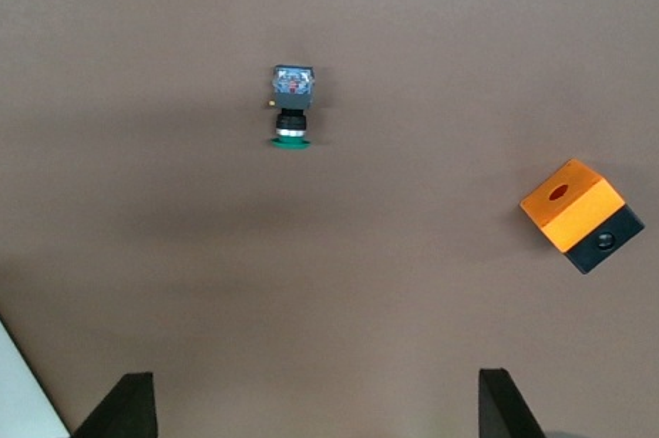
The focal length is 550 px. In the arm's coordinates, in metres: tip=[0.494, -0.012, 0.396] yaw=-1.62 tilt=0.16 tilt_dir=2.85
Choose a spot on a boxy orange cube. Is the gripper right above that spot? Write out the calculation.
Boxy orange cube: pixel (580, 215)
Where the gripper would land: (354, 131)
Error right in the image ≈ 0.205 m
Error up in the image ≈ -0.064 m
Image right, in the arm's axes = (cos(yaw), sin(yaw)) = (cos(-1.62), sin(-1.62)) = (-0.049, -0.999)
Image up, in the arm's axes = (-sin(yaw), cos(yaw)) = (0.999, -0.049)
Move = error right × image right + error up × image up = 0.205 × (-0.049, -0.999) + (-0.064) × (0.999, -0.049) = (-0.074, -0.202) m
New position = tip + move = (0.494, -0.012) + (-0.074, -0.202) = (0.420, -0.214) m
Distance to move = √((-0.074)² + (-0.202)²) = 0.215 m
Lined up (within 0.02 m)? 0.215 ≥ 0.02, so no
